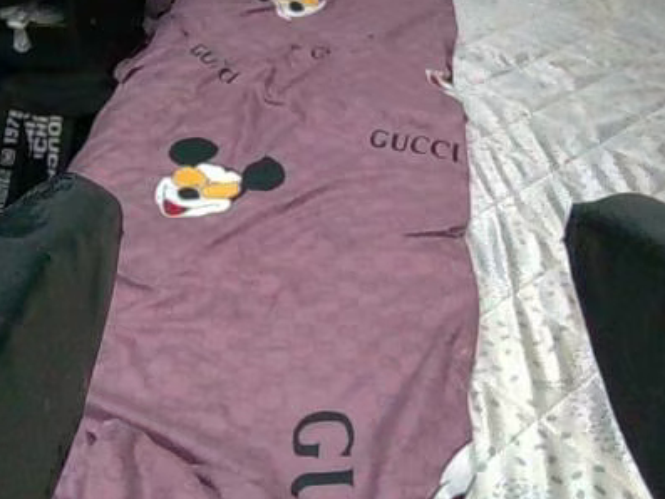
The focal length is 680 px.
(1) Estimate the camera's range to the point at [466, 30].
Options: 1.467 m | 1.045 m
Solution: 1.045 m
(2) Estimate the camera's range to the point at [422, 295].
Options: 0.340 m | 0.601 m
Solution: 0.601 m
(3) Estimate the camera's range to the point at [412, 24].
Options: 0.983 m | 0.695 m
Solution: 0.983 m
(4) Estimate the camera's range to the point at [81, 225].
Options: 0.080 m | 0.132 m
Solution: 0.080 m
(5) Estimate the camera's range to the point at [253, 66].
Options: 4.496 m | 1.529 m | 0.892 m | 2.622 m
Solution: 0.892 m
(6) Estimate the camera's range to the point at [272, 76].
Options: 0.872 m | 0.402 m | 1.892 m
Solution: 0.872 m
